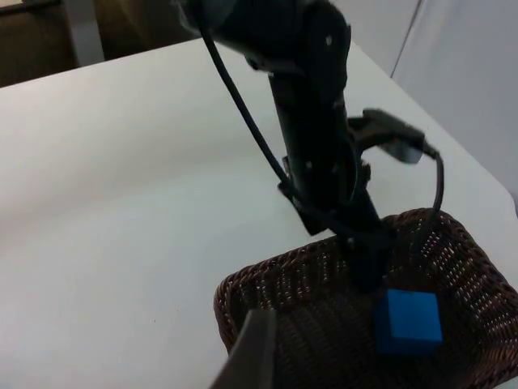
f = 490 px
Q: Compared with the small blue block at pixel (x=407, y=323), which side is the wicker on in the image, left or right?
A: Left.
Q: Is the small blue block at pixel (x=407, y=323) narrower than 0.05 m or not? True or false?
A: False.
